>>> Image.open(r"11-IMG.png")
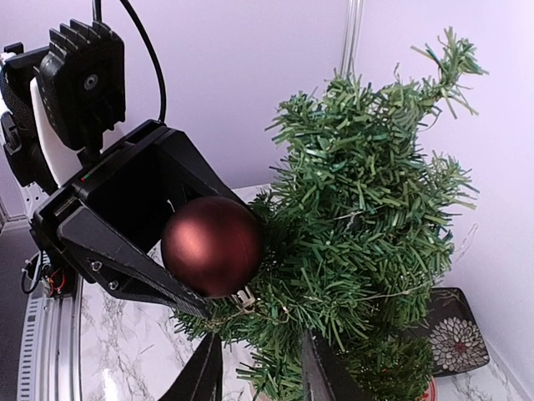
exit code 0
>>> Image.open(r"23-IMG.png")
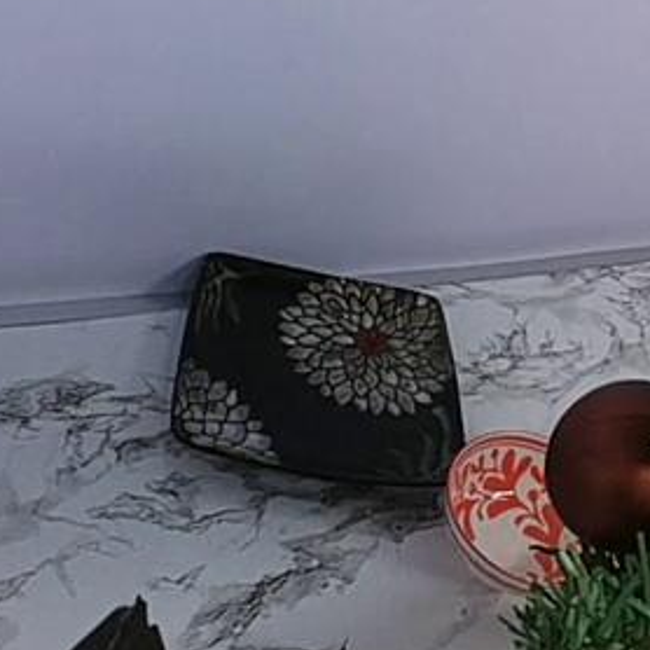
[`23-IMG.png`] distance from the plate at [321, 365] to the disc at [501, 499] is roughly 16 cm
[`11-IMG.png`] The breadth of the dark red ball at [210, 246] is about 4 cm.
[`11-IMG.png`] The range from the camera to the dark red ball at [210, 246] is 12 cm.
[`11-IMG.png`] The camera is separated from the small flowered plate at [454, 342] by 41 cm.
